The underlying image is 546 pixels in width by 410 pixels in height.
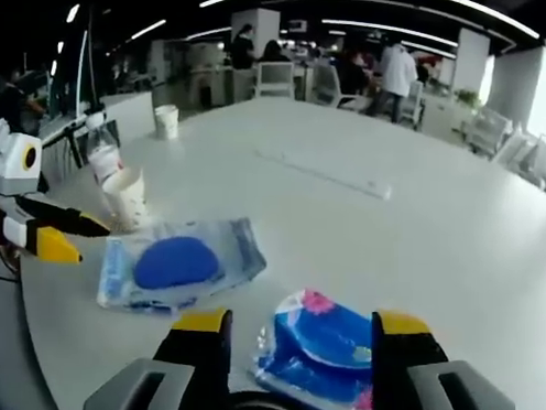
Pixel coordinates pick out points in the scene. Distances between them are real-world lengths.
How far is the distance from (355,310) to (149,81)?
16.707 ft

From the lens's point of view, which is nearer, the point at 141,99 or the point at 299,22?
the point at 141,99

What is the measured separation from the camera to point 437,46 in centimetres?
322.0

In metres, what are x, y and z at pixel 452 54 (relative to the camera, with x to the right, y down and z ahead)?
(3.724, -3.313, 3.072)

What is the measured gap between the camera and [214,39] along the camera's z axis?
4124mm

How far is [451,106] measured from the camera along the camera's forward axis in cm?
200.3

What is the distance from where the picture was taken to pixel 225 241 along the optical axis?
29.4cm

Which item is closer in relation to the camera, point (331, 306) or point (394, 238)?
point (331, 306)

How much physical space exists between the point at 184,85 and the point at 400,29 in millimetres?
4884

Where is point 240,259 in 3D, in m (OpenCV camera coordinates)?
(-0.038, 0.063, 0.266)

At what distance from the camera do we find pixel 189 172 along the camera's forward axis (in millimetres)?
465

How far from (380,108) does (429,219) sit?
7.994 feet

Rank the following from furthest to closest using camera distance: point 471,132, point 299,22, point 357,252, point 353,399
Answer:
point 299,22 > point 471,132 > point 357,252 > point 353,399

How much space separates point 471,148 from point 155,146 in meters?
3.09

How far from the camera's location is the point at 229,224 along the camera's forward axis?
0.32 metres

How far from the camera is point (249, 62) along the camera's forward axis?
293.3 centimetres

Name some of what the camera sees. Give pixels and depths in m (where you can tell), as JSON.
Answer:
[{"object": "small blue packet", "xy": [325, 355], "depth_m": 0.162}, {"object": "white cup", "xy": [167, 121], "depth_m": 0.606}, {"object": "white table", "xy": [463, 239], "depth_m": 0.294}, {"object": "clear packet", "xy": [178, 263]}, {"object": "long pale strip", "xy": [325, 174], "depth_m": 0.454}]

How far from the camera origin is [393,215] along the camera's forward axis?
0.35 metres
